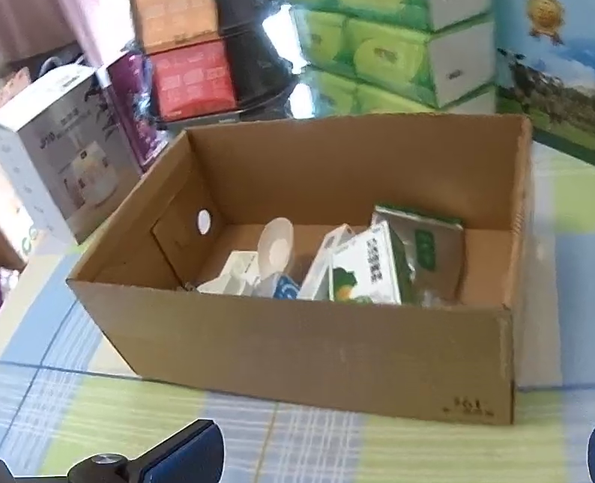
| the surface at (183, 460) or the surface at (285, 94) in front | The surface at (183, 460). |
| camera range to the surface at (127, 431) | 456 mm. |
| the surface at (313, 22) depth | 642 mm. |
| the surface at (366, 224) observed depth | 561 mm. |
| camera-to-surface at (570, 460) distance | 326 mm. |
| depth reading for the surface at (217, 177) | 584 mm. |
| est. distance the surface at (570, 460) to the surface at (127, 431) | 360 mm. |
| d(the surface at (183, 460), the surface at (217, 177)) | 495 mm. |
